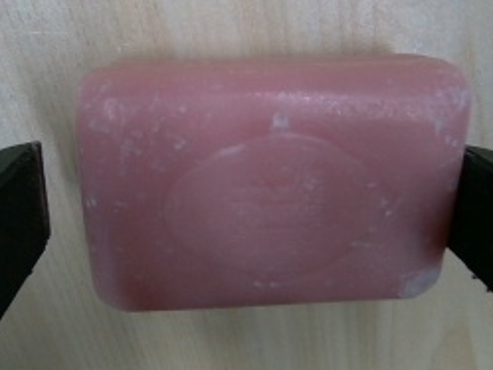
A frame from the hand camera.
How far into the scene is the pink soap bar seen at (272, 167), counting from the camera? I need it in inches.

roughly 2.8 in

Along its longest axis, how long is the pink soap bar seen at (272, 167)? I need it in inches.

roughly 2.6 in

2.3 in wide hole, the pink soap bar seen at (272, 167) pass or not

yes

